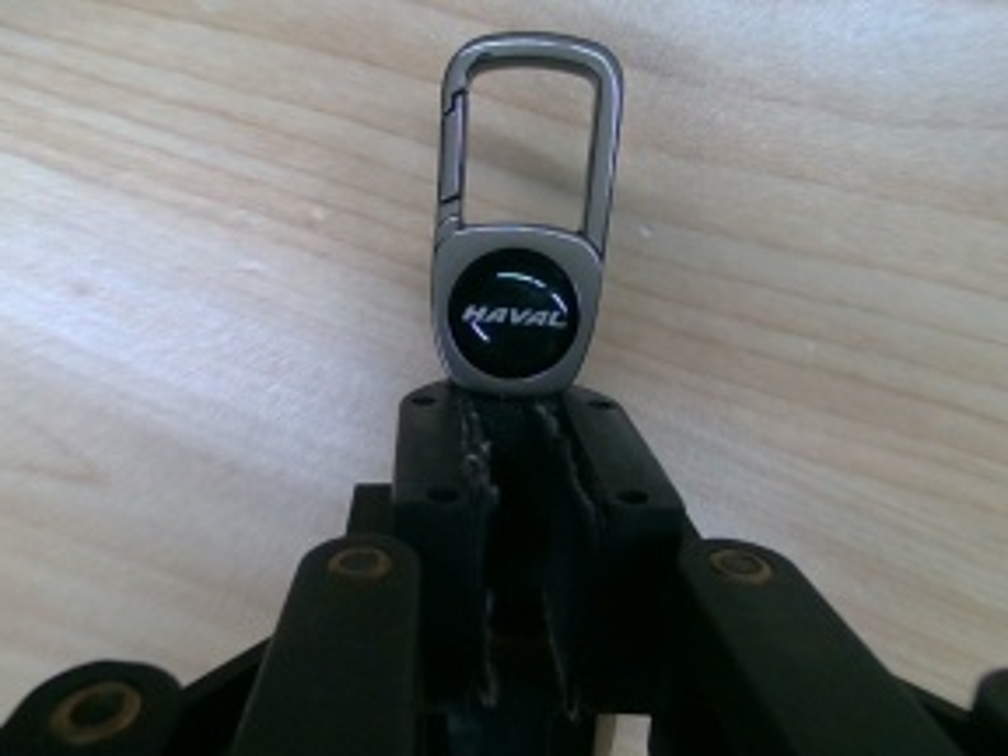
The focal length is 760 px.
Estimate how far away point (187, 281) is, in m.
0.126
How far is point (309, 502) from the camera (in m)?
0.137
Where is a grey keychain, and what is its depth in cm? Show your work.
Pixel: (519, 271)
Edge pixels: (439, 209), (607, 219)
Span in the image = sqrt((607 - 439)^2 + (219 - 209)^2) = 168 px
Physical span ≈ 1.8 cm
Depth = focal length * physical span / span in the image = 760 * 1.8 / 168 = 8.1 cm
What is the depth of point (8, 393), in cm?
13.4
